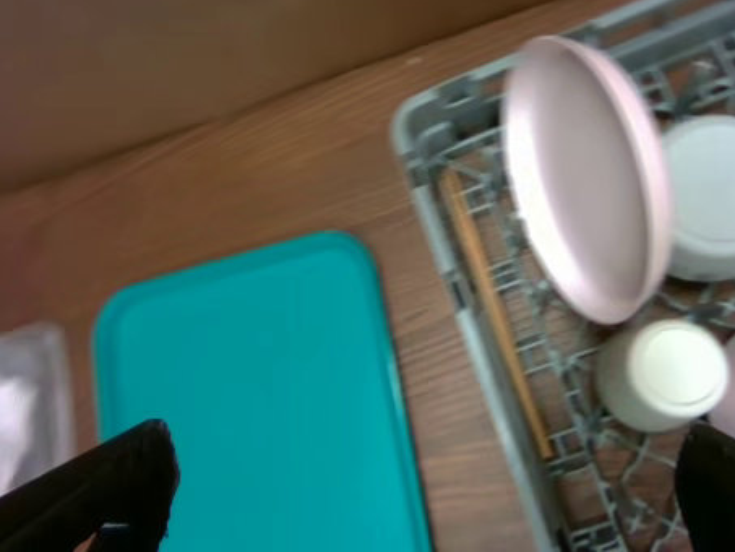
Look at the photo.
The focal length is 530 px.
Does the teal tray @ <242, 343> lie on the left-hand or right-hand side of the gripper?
Left.
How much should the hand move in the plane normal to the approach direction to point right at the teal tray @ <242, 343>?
17.5 cm left; 21.2 cm down.
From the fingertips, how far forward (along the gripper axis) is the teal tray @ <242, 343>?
35.0 cm.
